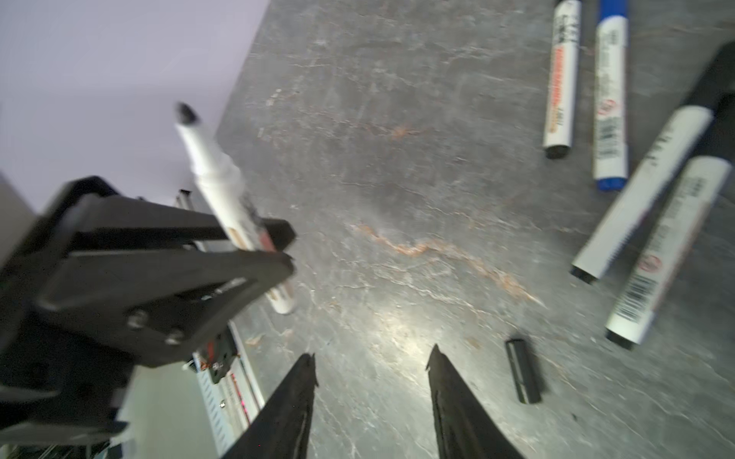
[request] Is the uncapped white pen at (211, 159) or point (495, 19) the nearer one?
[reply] uncapped white pen at (211, 159)
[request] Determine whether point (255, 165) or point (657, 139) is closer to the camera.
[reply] point (657, 139)
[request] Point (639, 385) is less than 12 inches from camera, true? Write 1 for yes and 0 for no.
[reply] 1
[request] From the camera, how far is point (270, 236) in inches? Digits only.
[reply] 4.9
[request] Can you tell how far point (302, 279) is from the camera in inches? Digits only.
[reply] 12.5
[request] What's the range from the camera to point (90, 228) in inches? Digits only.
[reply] 4.1
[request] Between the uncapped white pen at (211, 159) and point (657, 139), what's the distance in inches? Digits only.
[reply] 9.3
